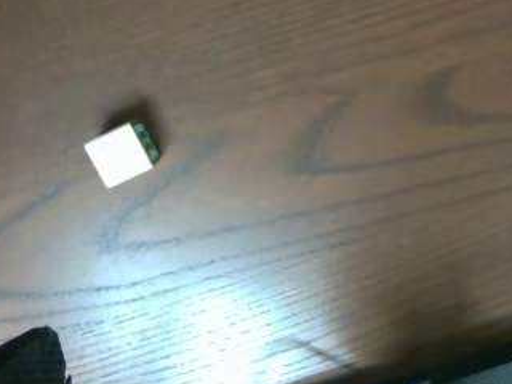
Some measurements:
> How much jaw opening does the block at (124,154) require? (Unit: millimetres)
That'd be about 35 millimetres.
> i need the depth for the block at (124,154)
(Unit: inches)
12.1 inches, roughly.
